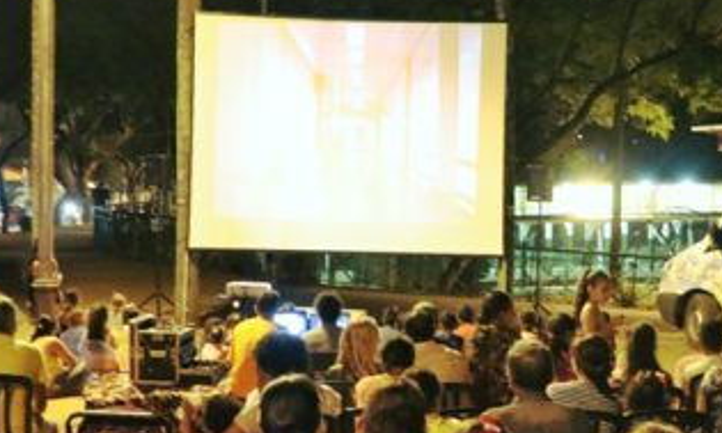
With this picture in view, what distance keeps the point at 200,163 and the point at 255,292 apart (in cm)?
244

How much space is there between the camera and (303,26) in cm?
1494

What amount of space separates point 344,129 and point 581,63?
46.2 feet

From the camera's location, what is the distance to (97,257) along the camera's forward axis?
123 feet

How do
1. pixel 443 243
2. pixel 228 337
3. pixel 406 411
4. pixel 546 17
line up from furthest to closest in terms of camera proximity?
pixel 546 17 > pixel 443 243 > pixel 228 337 > pixel 406 411

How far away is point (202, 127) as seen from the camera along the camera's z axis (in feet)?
48.9

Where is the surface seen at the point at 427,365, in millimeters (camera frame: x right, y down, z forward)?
(389, 869, 8879)

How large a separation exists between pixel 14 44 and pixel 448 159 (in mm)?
29580

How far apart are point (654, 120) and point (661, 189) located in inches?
286

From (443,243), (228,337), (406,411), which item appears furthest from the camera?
(443,243)

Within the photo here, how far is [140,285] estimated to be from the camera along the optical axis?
28.4m

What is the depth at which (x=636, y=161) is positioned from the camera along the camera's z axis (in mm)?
44364

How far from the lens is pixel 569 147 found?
34898mm

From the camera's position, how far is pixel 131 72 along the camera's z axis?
33.3 meters

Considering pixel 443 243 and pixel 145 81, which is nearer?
pixel 443 243

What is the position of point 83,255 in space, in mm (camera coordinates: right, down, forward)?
(-6935, 979, 38738)

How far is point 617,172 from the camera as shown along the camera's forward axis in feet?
90.8

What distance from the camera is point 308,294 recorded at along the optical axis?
87.3ft

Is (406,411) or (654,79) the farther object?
(654,79)

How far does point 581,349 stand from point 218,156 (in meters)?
8.07

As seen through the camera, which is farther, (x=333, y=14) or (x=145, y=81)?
(x=145, y=81)

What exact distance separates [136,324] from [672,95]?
831 inches

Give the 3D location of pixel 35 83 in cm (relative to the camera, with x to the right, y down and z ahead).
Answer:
(-368, -151, 1758)
